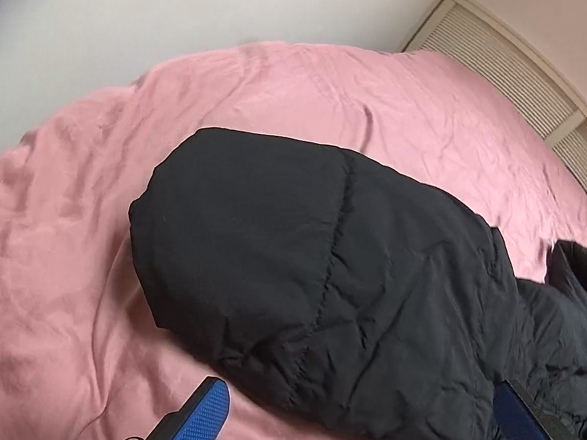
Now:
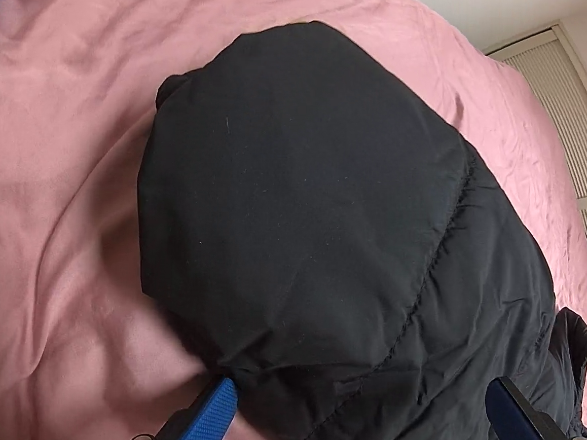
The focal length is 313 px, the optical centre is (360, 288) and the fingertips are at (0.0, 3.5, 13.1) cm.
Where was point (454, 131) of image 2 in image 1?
[328, 148]
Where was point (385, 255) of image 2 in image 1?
[289, 253]
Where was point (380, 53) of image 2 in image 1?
[269, 113]
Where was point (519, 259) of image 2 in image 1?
[423, 213]
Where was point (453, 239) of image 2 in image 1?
[346, 222]
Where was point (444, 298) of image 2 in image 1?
[351, 264]
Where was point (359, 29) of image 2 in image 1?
[249, 103]
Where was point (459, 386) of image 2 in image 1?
[397, 325]
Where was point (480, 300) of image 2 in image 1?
[388, 255]
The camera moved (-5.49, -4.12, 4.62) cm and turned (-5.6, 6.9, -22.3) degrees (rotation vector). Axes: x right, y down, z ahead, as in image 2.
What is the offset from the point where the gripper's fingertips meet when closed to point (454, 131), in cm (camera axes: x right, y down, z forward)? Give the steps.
Same point in image 1: (328, 148)
Lens distortion: too large to triangulate
Depth by eye: about 15.9 cm
Right of the camera: about 5.5 cm
Down from the camera: about -9.1 cm
Offset = (right, down, depth) - fingertips = (5.5, -9.1, 15.9) - (0.0, 3.5, 13.1) = (5.5, -12.6, 2.8) cm
If I closed now, would that point be between the fingertips? no
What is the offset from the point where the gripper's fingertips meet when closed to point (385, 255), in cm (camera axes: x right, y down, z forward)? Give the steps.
Same point in image 1: (289, 253)
Lens distortion: small
Corrected for the turn = (289, 253) rotated by (5.6, -6.9, 22.3) degrees = (273, 187)
Shift in x = 273 - 385 = -112 px
Pixels from centre = 273 - 360 = -87 px
Depth = (focal length * move right - pixels from centre * move ahead) / shift = (313 * (-5.49) - (-87) * 4.62) / (-112) = (-1718.37 - (-401.94)) / (-112) = -1316.43 / (-112) = 11.8 cm
Right of the camera = (x - centre x) * depth / focal length = (385 - 360) * 11.8 / 313 = 0.9 cm
Down from the camera = (y - centre y) * depth / focal length = (255 - 288) * 11.8 / 313 = -1.2 cm
Offset = (right, down, depth) - fingertips = (0.9, -1.2, 11.8) - (0.0, 3.5, 13.1) = (0.9, -4.7, -1.3) cm
If I closed now, would that point be between the fingertips? no
